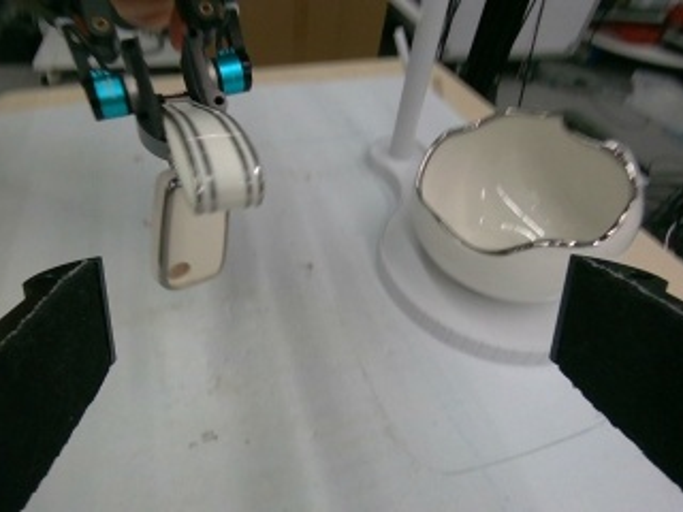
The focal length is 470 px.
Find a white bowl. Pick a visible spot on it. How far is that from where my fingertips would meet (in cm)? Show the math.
Where the fingertips would meet: pixel (317, 282), depth ≈ 11.2 cm
White bowl: pixel (528, 197), depth ≈ 33.6 cm
Ahead = object depth - fingertip depth = 33.6 - 11.2 = 22.4 cm
Right of the fingertips ≈ 17.1 cm
Down from the fingertips ≈ -4.9 cm
Straight-line distance = √(ahead² + right² + down²) = √(22.4² + 17.1² + (-4.9)²) = 28.6 cm
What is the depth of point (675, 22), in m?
2.28
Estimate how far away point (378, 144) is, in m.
0.46
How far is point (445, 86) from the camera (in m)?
0.64
